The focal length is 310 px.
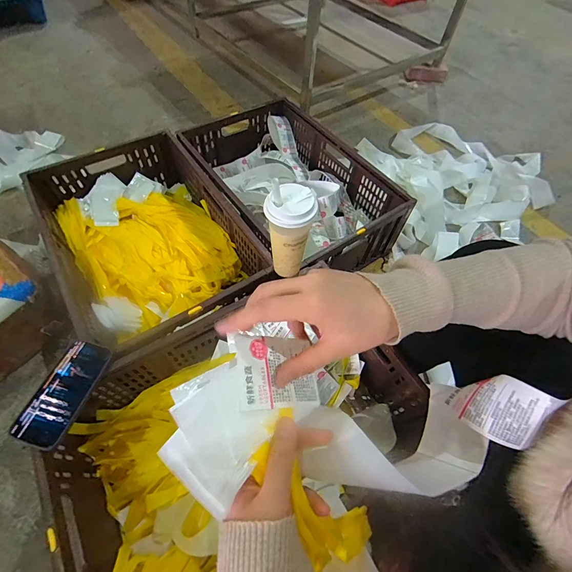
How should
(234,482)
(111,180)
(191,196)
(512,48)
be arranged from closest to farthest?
(234,482), (111,180), (191,196), (512,48)

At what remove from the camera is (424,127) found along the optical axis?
1.332 m

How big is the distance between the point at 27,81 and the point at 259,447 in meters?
1.984

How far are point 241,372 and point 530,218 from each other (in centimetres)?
129.1

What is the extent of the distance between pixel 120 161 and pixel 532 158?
1.521 meters

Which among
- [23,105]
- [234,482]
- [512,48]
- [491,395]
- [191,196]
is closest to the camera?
[234,482]

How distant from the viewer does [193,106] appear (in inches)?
53.76

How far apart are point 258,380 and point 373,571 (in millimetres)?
306

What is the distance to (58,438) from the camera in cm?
46.8

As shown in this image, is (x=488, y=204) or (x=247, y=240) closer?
(x=247, y=240)

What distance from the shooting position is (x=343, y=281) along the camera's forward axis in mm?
250

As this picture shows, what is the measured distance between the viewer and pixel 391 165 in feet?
3.834

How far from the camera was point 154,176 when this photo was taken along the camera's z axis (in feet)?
3.299

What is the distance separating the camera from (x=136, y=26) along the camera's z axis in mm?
1853

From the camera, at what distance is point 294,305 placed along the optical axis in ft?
0.753

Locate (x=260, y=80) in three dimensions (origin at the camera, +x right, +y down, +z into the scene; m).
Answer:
(-0.125, -1.013, 1.523)

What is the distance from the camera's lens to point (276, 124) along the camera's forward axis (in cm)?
103.3

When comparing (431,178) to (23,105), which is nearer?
(431,178)

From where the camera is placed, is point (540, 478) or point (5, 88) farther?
point (5, 88)

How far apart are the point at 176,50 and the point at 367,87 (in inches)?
41.83

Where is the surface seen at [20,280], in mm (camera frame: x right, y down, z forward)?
(-563, -11, 655)

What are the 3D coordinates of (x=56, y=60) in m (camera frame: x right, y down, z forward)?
(-1.139, -1.117, 1.530)

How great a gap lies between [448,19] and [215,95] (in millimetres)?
1529
